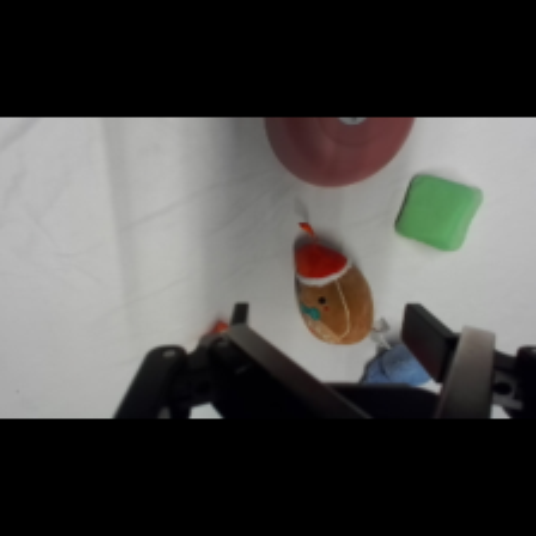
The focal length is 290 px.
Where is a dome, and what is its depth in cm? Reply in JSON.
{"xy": [338, 147], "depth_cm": 30.2}
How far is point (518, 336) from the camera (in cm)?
46.4
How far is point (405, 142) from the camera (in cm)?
35.9
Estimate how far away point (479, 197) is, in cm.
35.9
